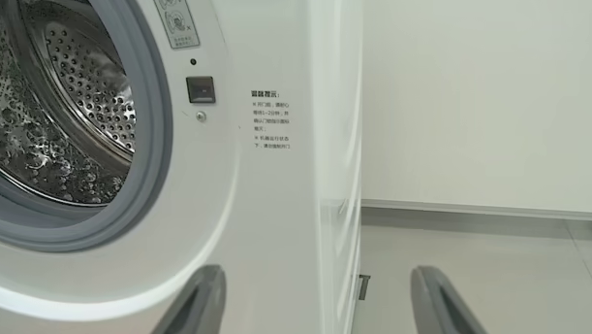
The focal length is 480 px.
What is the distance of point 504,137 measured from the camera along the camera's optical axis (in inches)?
37.14

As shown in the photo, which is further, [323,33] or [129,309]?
[129,309]

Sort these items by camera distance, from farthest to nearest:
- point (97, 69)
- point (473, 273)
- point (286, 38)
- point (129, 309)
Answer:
point (473, 273) → point (97, 69) → point (129, 309) → point (286, 38)

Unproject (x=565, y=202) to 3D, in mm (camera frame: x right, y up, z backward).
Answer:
(540, -69, -952)

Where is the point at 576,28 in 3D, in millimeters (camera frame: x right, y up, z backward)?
(475, 231, -863)

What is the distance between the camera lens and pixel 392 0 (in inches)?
36.18

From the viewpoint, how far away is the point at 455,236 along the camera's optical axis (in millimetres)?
1043

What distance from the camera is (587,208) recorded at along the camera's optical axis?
946mm

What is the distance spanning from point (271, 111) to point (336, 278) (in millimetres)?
215

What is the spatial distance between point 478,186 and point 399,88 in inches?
10.02

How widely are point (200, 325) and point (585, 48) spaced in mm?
966

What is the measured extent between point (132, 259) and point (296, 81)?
24.0 centimetres

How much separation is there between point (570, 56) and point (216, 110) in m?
0.743

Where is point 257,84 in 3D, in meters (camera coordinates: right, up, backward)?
(-0.028, 0.056, -0.359)

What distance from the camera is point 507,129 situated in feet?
3.075

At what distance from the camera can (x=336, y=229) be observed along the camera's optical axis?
482 mm

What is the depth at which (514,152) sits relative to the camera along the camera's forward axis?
0.946m

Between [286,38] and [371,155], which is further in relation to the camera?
[371,155]

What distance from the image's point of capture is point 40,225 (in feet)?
1.522

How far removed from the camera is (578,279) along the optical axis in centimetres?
86.3

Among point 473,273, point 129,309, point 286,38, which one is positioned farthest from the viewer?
point 473,273

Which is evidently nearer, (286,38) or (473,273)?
(286,38)

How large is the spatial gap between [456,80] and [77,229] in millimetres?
730
